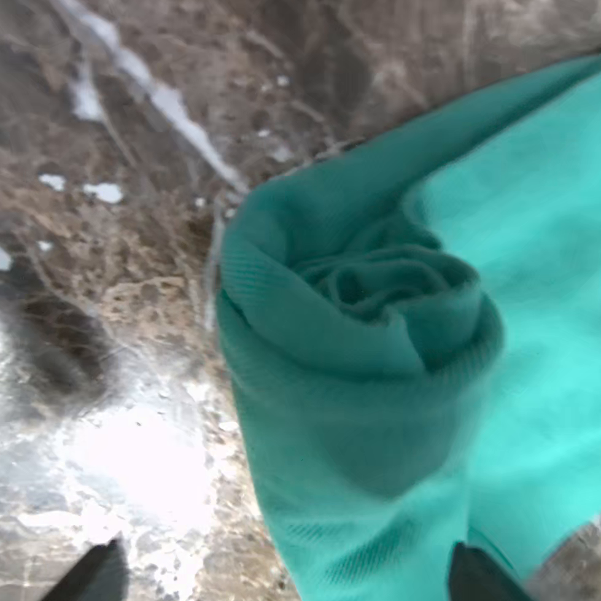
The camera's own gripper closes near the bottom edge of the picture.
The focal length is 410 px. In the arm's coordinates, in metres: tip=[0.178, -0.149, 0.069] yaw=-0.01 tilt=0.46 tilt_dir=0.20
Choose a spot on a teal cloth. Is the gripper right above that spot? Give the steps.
Teal cloth: pixel (539, 298)
Going straight down, the gripper lands at: (224, 431)
Offset right in the image ≈ 0.120 m
Offset up in the image ≈ 0.035 m
Image right, in the arm's axes = (cos(yaw), sin(yaw)) = (cos(-0.01), sin(-0.01)) = (1.000, -0.010)
Image up, in the arm's axes = (-sin(yaw), cos(yaw)) = (0.010, 1.000)
Move = offset right · image right + offset up · image up = 0.120 · (1.000, -0.010) + 0.035 · (0.010, 1.000) = (0.120, 0.034) m
New position = tip + move = (0.178, -0.149) + (0.120, 0.034) = (0.298, -0.115) m
Distance to move = √(0.120² + 0.034²) = 0.125 m
Lined up (within 0.02 m)? 0.125 ≥ 0.02, so no
